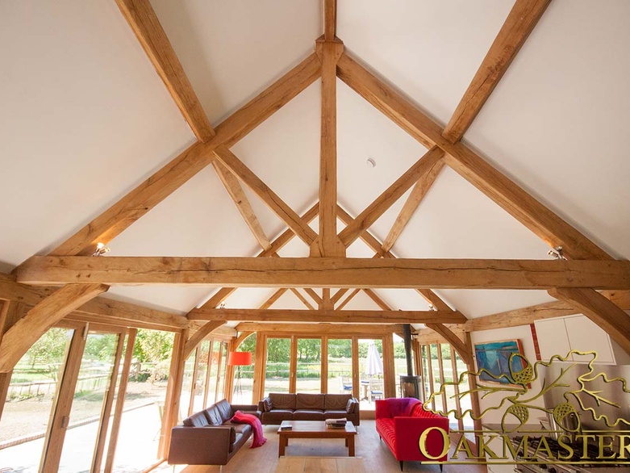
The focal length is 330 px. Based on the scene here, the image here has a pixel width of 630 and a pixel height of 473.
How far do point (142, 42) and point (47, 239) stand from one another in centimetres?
190

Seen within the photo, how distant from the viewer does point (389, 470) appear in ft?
17.8

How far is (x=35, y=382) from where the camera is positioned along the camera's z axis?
351cm

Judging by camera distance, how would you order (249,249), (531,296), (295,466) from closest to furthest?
(295,466) < (531,296) < (249,249)

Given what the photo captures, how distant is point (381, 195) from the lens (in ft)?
11.7

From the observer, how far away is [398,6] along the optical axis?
9.54 feet

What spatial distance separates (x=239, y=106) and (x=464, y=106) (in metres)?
2.36

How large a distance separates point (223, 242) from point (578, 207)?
462 centimetres

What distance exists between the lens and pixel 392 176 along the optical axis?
489 cm

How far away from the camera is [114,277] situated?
9.99 feet

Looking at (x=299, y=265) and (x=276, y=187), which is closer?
(x=299, y=265)

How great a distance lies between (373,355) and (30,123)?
29.9ft

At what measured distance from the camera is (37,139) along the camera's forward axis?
234 centimetres

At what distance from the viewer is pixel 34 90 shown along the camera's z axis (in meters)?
2.15

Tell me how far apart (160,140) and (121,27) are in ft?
3.21

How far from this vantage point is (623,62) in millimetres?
2044

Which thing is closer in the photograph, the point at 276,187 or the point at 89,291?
the point at 89,291

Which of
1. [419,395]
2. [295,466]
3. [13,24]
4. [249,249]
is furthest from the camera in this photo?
[419,395]

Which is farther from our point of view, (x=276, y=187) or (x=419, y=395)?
(x=419, y=395)

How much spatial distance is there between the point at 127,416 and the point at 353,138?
17.6 ft

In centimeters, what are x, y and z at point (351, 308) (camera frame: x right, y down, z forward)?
(110, 215, 980)

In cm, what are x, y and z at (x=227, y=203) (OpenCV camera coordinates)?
(-123, -48, 471)

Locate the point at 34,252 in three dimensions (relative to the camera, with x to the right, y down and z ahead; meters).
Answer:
(-2.49, 0.14, 3.01)
